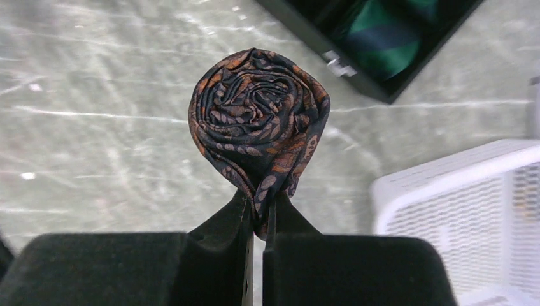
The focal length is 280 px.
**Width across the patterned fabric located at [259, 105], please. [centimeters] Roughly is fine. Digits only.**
6

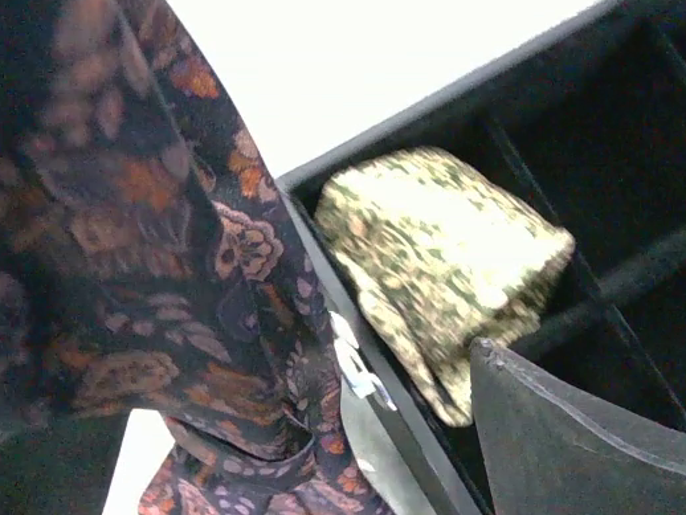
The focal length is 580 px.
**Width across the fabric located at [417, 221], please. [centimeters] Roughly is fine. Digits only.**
8

